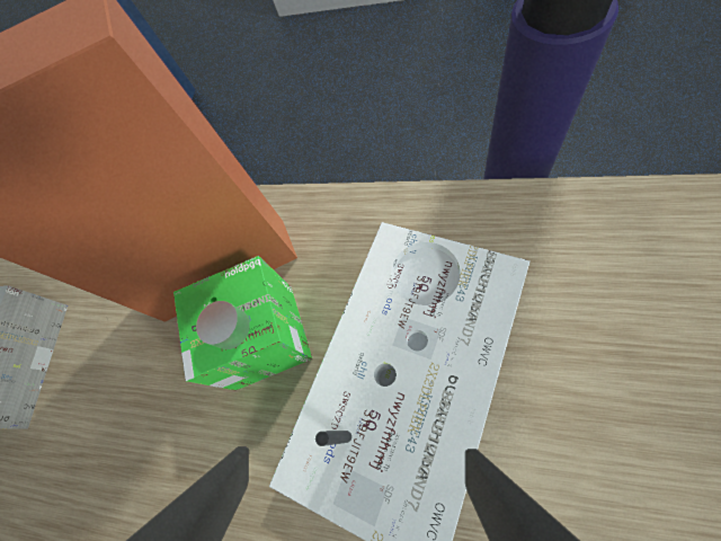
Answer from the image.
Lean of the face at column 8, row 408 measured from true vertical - 0°
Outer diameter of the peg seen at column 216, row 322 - 26 mm
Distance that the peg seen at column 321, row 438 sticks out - 53 mm
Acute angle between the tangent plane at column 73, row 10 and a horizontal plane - 0°
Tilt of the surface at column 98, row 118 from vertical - 0°
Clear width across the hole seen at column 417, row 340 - 14 mm
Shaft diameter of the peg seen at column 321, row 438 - 7 mm
